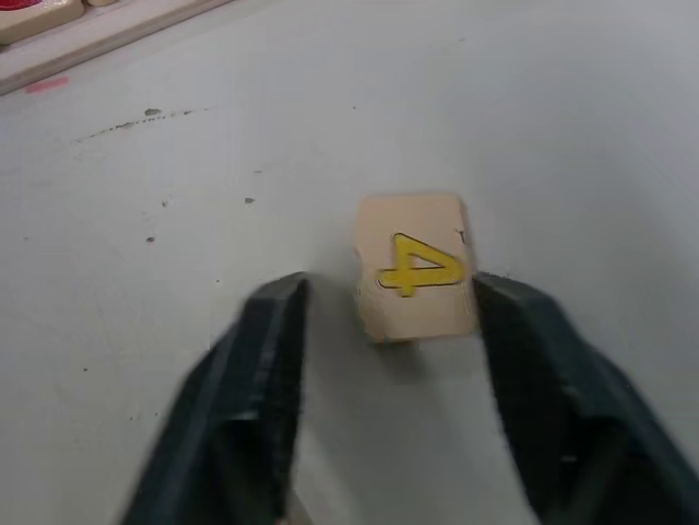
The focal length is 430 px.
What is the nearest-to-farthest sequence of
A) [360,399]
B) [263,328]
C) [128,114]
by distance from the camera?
1. [263,328]
2. [360,399]
3. [128,114]

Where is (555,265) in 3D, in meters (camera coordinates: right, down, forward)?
(0.051, 0.001, 0.106)

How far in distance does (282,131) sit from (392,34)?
48mm

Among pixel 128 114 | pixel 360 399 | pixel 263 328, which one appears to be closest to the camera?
pixel 263 328

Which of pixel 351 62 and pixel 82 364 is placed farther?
pixel 351 62

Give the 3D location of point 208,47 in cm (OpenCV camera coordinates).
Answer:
(-4.2, -6.3, 12.6)

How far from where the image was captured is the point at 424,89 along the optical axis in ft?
0.405

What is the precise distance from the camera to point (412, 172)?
0.114 metres

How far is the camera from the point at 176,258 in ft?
0.346

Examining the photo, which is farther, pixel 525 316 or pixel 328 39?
pixel 328 39

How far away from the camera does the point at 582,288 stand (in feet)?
0.342

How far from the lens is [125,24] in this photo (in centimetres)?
12.4

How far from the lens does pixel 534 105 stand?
12.2cm

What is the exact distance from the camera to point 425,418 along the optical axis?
0.305 ft

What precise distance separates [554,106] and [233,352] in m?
0.112

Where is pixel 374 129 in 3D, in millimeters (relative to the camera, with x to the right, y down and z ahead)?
(7, -36, 118)

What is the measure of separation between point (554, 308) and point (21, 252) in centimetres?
12.1

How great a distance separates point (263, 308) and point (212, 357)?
1.2cm

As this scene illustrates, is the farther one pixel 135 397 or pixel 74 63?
pixel 74 63

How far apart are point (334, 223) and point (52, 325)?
7.1cm

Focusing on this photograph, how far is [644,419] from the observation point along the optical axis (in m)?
0.059

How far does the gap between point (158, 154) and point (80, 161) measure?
0.021 m

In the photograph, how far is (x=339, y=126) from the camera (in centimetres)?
11.9
